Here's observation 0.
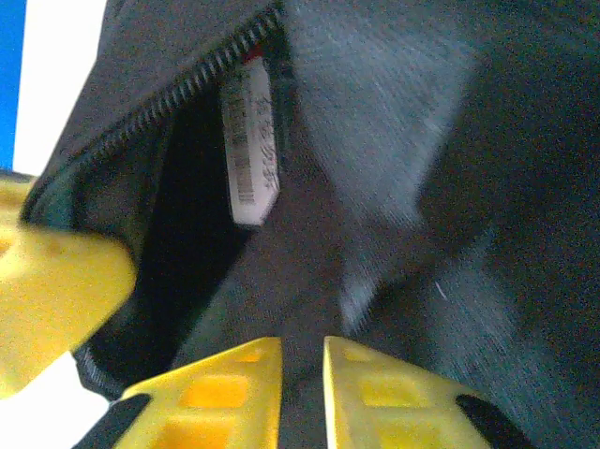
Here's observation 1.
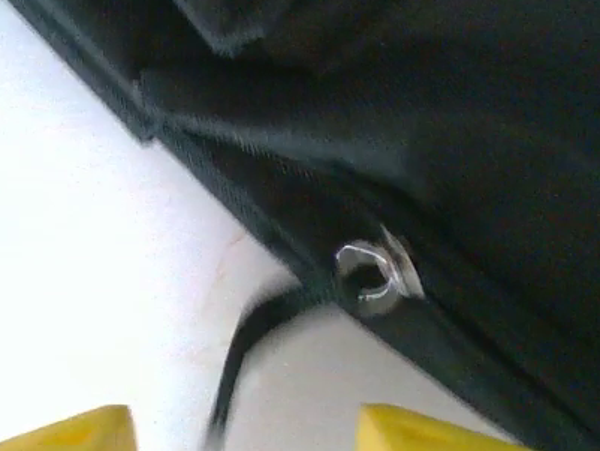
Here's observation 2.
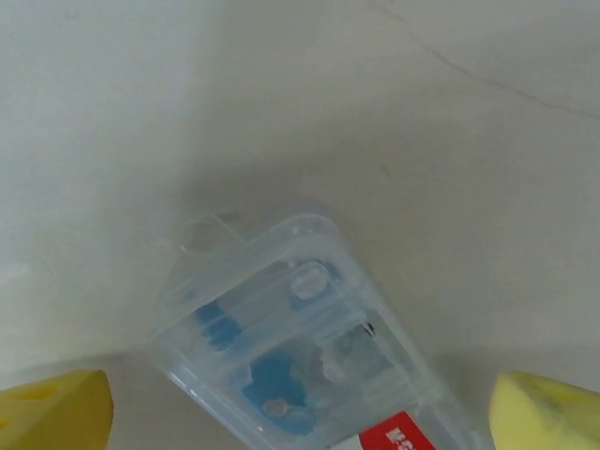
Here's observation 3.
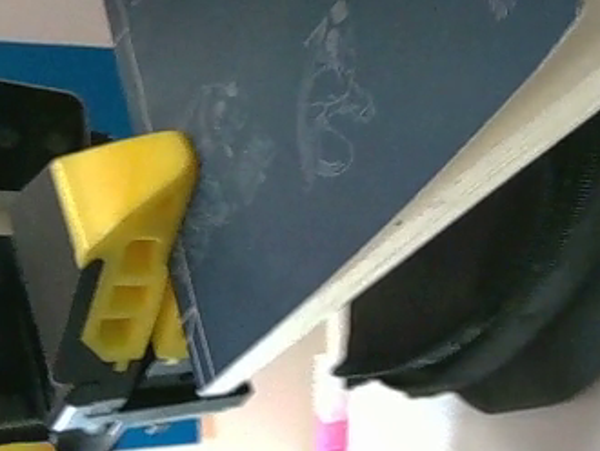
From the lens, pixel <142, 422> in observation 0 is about 56 mm away.
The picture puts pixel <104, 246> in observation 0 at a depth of 89 mm.
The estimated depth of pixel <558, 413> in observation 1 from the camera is 134 mm.
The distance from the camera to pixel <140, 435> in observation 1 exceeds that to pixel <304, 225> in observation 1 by 37 mm.
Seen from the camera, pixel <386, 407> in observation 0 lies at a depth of 61 mm.
